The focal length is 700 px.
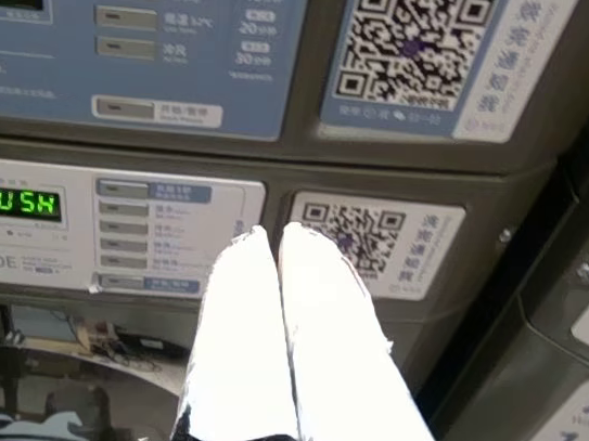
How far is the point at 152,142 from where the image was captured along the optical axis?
369 millimetres

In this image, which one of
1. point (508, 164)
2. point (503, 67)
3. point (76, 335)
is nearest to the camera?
point (503, 67)

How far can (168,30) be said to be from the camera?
12.67 inches

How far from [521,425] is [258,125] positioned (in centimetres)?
35.3

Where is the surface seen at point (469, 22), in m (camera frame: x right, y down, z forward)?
(0.078, -0.089, 0.338)

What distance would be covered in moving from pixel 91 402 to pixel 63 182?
0.270m

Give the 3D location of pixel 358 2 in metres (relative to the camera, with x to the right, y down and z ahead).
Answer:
(0.027, -0.095, 0.324)

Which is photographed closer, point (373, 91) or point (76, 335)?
point (373, 91)

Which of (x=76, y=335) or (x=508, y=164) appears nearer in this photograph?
(x=508, y=164)

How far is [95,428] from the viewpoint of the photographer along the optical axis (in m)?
0.608

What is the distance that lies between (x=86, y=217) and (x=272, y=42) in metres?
0.153

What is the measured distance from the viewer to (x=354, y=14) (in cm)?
32.9

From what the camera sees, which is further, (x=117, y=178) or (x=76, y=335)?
(x=76, y=335)

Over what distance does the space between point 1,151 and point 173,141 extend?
0.093 metres

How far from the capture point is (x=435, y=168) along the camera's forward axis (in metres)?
0.404

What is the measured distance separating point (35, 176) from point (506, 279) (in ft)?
1.109

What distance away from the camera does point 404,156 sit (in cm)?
39.0

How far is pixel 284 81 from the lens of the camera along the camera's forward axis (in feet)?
1.141

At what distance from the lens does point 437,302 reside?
49.3cm

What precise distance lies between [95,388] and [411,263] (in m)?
0.284

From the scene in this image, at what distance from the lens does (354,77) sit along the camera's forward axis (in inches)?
13.88

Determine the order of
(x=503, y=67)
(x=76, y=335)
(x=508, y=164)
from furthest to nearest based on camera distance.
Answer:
(x=76, y=335)
(x=508, y=164)
(x=503, y=67)

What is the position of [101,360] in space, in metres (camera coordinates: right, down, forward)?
(-0.151, 0.109, 0.530)
